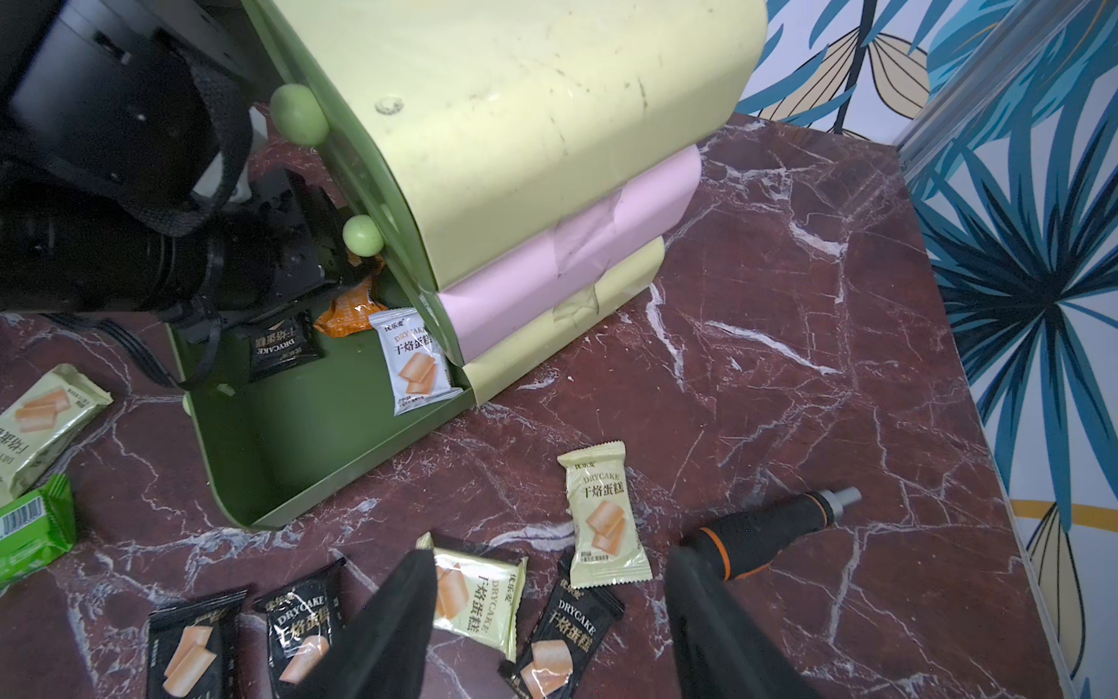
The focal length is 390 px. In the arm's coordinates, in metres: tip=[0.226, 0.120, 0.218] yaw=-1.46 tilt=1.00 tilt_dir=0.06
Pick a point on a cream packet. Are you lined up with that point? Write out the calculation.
Cream packet: at (611, 559)
Where the gripper would land if lowered vertically: (527, 583)
Error right in the image ≈ 0.056 m
Error up in the image ≈ 0.013 m
Image right, in the arm's axes = (cos(yaw), sin(yaw)) = (cos(-1.46), sin(-1.46)) = (0.111, -0.994)
Image up, in the arm's axes = (-sin(yaw), cos(yaw)) = (0.994, 0.111)
Move = error right × image right + error up × image up = 0.056 × (0.111, -0.994) + 0.013 × (0.994, 0.111) = (0.019, -0.054) m
Goal = tip + move = (0.226, 0.120) + (0.019, -0.054) = (0.245, 0.066) m
Distance to move = √(0.019² + (-0.054)²) = 0.057 m
Lined up (within 0.02 m)? 0.057 ≥ 0.02, so no
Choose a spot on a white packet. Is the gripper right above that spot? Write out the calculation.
White packet: at (413, 353)
Where the gripper would land if lowered vertically: (527, 583)
Error right in the image ≈ -0.098 m
Error up in the image ≈ 0.149 m
Image right, in the arm's axes = (cos(yaw), sin(yaw)) = (cos(-1.46), sin(-1.46)) = (0.111, -0.994)
Image up, in the arm's axes = (-sin(yaw), cos(yaw)) = (0.994, 0.111)
Move = error right × image right + error up × image up = -0.098 × (0.111, -0.994) + 0.149 × (0.994, 0.111) = (0.137, 0.114) m
Goal = tip + move = (0.226, 0.120) + (0.137, 0.114) = (0.363, 0.234) m
Distance to move = √(0.137² + 0.114²) = 0.178 m
Lined up (within 0.02 m)? 0.178 ≥ 0.02, so no
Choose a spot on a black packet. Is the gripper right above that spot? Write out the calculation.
Black packet: at (207, 615)
Where the gripper would land if lowered vertically: (527, 583)
Error right in the image ≈ -0.199 m
Error up in the image ≈ -0.018 m
Image right, in the arm's axes = (cos(yaw), sin(yaw)) = (cos(-1.46), sin(-1.46)) = (0.111, -0.994)
Image up, in the arm's axes = (-sin(yaw), cos(yaw)) = (0.994, 0.111)
Move = error right × image right + error up × image up = -0.199 × (0.111, -0.994) + (-0.018) × (0.994, 0.111) = (-0.040, 0.196) m
Goal = tip + move = (0.226, 0.120) + (-0.040, 0.196) = (0.186, 0.316) m
Distance to move = √((-0.040)² + 0.196²) = 0.200 m
Lined up (within 0.02 m)? 0.200 ≥ 0.02, so no
